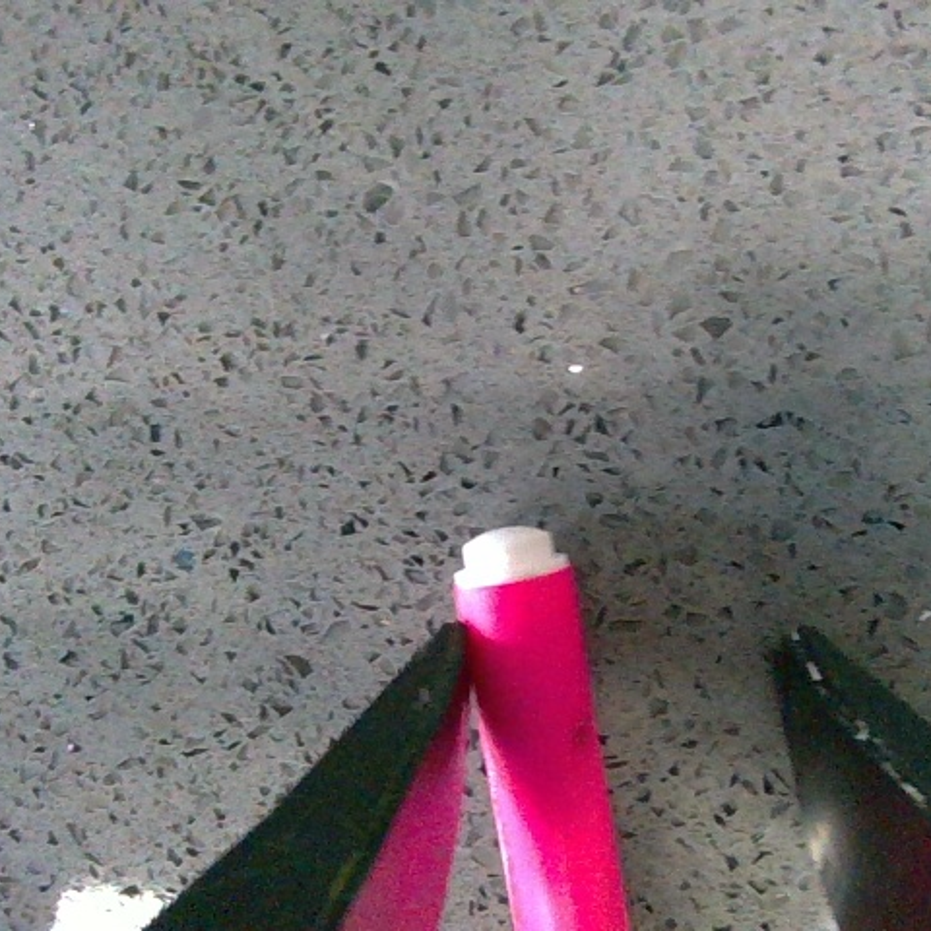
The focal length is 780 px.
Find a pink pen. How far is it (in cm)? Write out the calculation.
Pixel: (518, 609)
Edge pixels: (482, 742), (595, 724)
Span in pixels = √((595 - 482)² + (742 - 724)²) = 114 px
Real span ≈ 1.5 cm
Depth = focal length · real span / span in pixels = 780 · 1.5 / 114 = 10.3 cm
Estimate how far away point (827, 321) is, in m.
0.102
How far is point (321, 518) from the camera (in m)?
0.114
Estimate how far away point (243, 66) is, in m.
0.116
